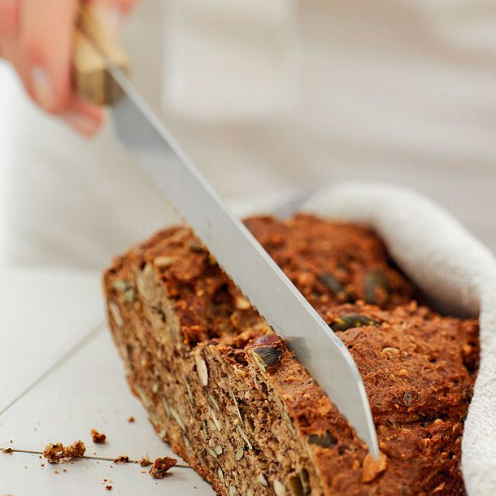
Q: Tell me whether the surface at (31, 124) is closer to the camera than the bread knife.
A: Nope.
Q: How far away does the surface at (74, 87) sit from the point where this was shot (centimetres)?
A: Approx. 69.1 cm.
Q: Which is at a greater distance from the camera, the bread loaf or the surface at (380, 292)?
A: The surface at (380, 292).
